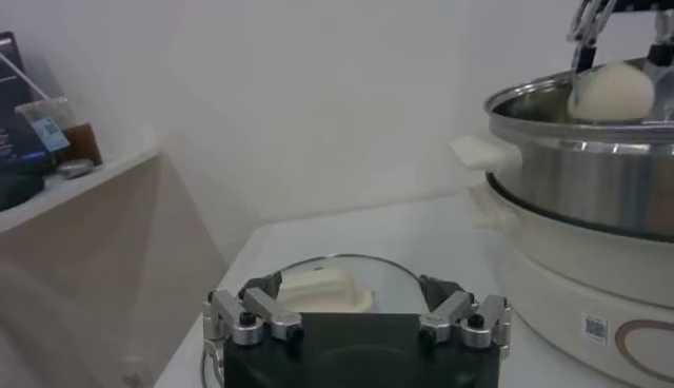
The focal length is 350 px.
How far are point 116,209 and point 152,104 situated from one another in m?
0.267

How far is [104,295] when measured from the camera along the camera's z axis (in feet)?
2.865

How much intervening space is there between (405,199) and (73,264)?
2.681 feet

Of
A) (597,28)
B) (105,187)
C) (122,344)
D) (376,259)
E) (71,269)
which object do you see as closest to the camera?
(597,28)

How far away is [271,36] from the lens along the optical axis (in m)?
0.594

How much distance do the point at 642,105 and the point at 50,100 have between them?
2.700 ft

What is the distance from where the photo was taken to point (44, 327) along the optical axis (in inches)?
37.12

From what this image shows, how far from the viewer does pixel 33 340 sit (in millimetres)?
969

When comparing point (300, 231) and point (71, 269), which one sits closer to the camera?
point (300, 231)

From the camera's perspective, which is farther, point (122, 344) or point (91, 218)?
point (122, 344)

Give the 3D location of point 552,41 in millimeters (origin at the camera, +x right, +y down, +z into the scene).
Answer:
(344, -247, 552)

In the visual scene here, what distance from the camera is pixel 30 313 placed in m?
0.928

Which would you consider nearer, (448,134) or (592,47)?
(592,47)

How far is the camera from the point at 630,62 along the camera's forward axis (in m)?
0.377

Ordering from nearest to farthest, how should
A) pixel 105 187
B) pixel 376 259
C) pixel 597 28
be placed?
pixel 597 28
pixel 376 259
pixel 105 187

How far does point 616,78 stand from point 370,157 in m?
0.386

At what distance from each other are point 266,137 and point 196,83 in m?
0.160

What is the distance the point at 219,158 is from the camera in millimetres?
692

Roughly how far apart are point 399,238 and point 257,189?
0.313m

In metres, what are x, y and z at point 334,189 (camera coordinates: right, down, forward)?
(-0.009, -0.013, 0.691)

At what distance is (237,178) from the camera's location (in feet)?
2.315

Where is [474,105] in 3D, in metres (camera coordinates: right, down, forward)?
(0.237, -0.157, 0.604)

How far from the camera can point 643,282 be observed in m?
0.230
